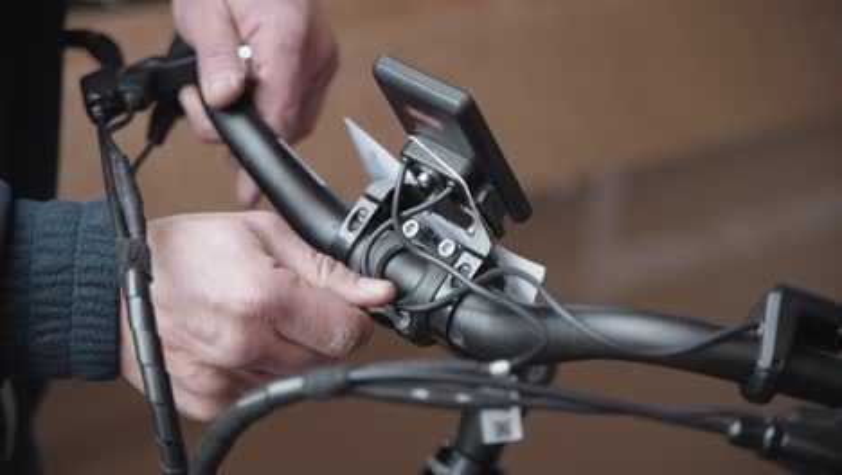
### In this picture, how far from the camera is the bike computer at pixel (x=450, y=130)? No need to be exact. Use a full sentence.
The distance from the camera to the bike computer at pixel (x=450, y=130) is 72 centimetres.

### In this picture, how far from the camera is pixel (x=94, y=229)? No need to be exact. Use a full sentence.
The distance from the camera to pixel (x=94, y=229) is 82 centimetres.

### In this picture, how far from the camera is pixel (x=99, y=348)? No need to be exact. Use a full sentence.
The distance from the camera to pixel (x=99, y=348) is 82 centimetres.

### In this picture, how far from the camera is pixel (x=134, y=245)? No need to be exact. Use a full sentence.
The distance from the camera to pixel (x=134, y=245) is 74 centimetres.

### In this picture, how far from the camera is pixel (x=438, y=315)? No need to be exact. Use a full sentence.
The distance from the camera to pixel (x=438, y=315) is 73 centimetres.

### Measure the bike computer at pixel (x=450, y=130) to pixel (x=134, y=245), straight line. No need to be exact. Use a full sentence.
The bike computer at pixel (x=450, y=130) and pixel (x=134, y=245) sit about 15 centimetres from each other.

